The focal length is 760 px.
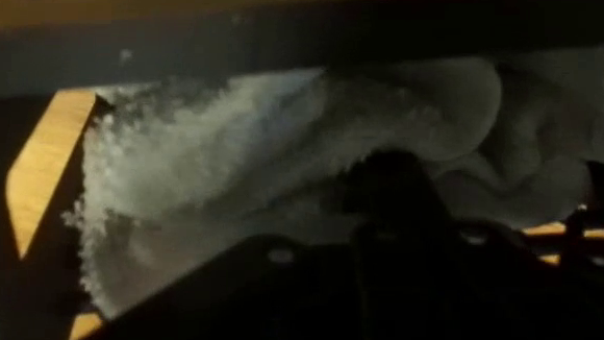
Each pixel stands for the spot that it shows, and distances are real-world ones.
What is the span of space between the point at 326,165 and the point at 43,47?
70mm

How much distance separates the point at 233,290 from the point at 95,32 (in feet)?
0.140

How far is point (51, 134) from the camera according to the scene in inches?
10.01

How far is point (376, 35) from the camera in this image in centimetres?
11.3

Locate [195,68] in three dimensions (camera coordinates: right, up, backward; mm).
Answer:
(-16, 15, -113)

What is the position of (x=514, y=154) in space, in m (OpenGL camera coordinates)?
(0.053, 0.004, -0.194)

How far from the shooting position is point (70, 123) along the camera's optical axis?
0.831 ft

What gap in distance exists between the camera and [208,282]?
0.375 feet

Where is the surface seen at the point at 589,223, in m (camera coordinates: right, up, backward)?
(0.072, -0.013, -0.200)

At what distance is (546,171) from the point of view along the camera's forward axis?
196 mm

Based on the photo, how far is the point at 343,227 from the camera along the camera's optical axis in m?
0.155

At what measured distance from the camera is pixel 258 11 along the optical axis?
109mm

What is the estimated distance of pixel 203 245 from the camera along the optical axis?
0.517 feet

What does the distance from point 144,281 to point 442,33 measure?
0.264ft

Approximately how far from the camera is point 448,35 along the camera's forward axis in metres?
0.114
